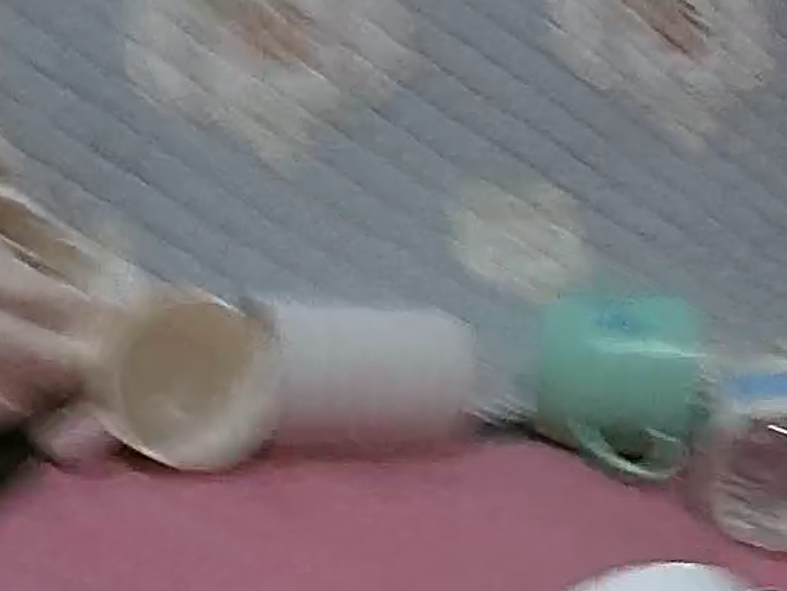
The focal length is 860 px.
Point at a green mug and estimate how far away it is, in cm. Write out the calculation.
Position in the image: (616, 365)
Edge pixels: (615, 471), (625, 298)
Span in pixels = √((625 - 615)² + (471 - 298)²) = 173 px
Real span ≈ 9.3 cm
Distance = focal length · real span / span in pixels = 860 · 9.3 / 173 = 46.2 cm
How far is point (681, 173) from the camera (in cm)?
58.2
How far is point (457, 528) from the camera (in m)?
0.38
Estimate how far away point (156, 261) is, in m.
0.55
